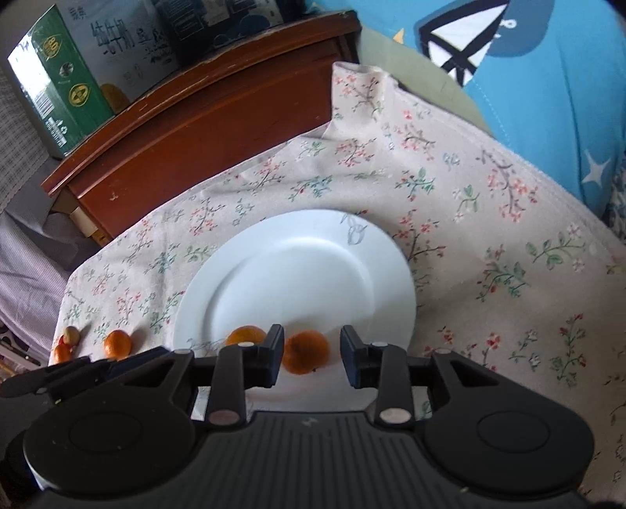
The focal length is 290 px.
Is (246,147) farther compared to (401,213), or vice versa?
(246,147)

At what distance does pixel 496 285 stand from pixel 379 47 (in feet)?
0.851

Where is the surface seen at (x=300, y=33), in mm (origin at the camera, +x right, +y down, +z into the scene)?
(-10, -260, 256)

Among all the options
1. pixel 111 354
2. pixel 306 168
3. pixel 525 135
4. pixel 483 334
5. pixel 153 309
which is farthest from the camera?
pixel 306 168

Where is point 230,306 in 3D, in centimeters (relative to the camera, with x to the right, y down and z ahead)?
(-6.9, 3.8, 24.9)

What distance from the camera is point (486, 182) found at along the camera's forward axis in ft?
0.589

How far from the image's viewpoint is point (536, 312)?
0.159 meters

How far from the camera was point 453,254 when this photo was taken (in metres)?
0.214

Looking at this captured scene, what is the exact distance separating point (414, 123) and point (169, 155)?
30.5cm

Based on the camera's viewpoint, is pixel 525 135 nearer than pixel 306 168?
Yes

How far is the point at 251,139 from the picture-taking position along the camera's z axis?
36.0 centimetres

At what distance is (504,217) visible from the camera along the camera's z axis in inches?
6.65

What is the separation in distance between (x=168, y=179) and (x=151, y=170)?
0.029 meters

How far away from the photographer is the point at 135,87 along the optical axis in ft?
1.012

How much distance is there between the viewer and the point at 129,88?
293mm

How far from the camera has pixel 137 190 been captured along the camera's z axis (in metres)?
0.362

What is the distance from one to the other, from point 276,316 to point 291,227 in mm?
89

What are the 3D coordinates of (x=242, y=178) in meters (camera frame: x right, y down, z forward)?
(-0.090, -0.115, 0.378)

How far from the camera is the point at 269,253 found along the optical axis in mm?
272

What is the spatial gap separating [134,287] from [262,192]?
0.202 meters

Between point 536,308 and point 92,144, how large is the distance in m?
0.493

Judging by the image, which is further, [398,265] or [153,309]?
[153,309]

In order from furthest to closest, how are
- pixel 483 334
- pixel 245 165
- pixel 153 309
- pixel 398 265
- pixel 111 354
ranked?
pixel 245 165 → pixel 153 309 → pixel 111 354 → pixel 398 265 → pixel 483 334
